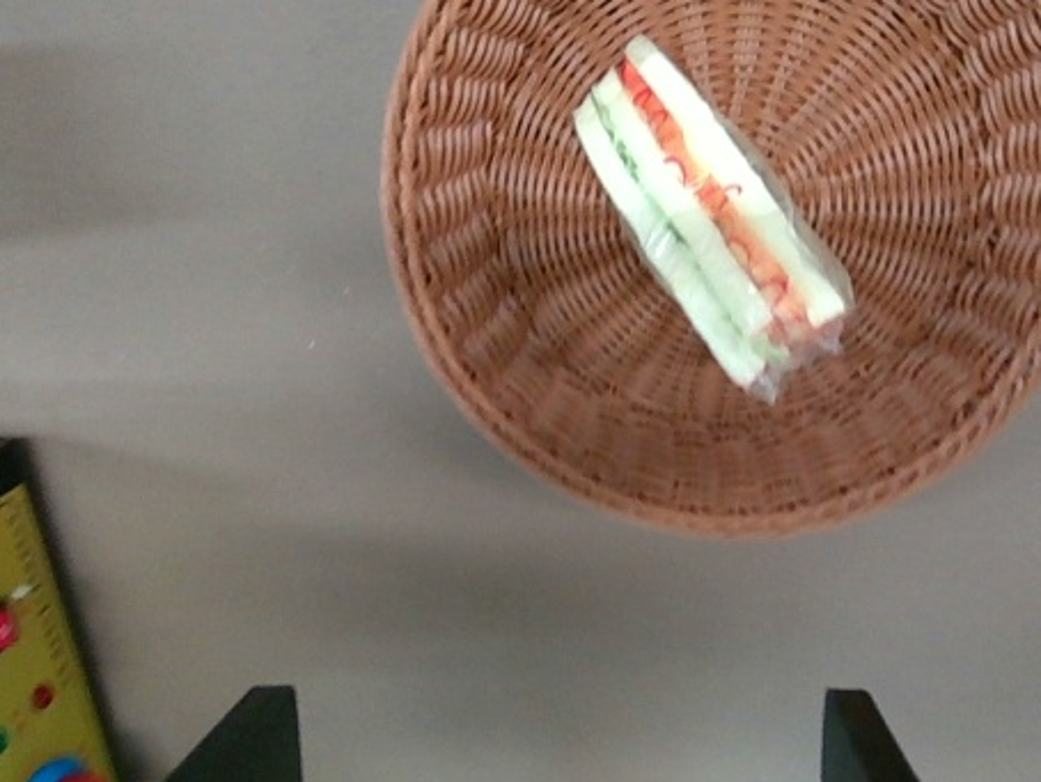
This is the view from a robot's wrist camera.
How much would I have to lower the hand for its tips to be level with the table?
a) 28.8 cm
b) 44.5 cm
a) 28.8 cm
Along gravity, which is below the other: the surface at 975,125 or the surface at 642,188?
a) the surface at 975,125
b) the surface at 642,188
a) the surface at 975,125
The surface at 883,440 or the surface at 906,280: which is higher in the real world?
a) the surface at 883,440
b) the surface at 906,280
a) the surface at 883,440
